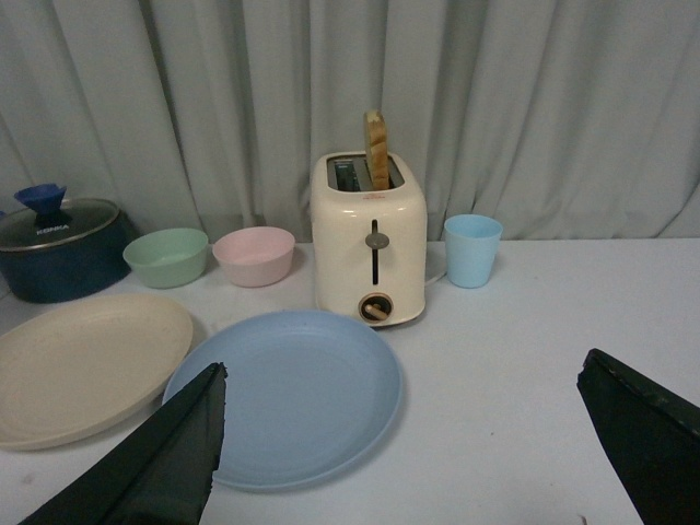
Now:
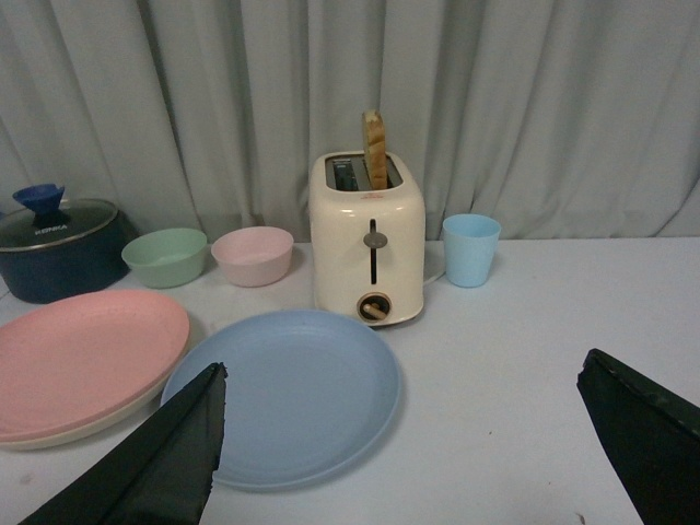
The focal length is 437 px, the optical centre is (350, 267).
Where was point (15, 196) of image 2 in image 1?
[17, 196]
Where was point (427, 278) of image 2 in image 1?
[428, 278]
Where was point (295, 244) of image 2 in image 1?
[297, 244]
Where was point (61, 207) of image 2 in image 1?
[63, 207]
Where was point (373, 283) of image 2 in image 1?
[375, 284]
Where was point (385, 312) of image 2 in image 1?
[386, 312]
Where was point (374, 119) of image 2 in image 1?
[376, 120]
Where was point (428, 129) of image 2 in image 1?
[429, 130]
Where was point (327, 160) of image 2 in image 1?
[329, 160]
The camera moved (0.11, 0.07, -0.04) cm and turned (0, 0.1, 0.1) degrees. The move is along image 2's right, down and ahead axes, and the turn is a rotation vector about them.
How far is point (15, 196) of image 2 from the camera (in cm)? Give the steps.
In image 1: (17, 196)
Lens distortion: small
Corrected for the turn = (17, 196) rotated by (0, -0.1, -0.1) degrees = (16, 196)
Disparity in x = 16 − 15 = 1 px, too small to triangulate
Estimated depth ≈ 59.9 cm
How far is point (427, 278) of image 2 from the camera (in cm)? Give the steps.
In image 1: (428, 278)
Lens distortion: small
Corrected for the turn = (428, 278) rotated by (0, -0.1, -0.1) degrees = (427, 278)
Disparity in x = 427 − 427 = 0 px, too small to triangulate
Estimated depth ≈ 62.7 cm
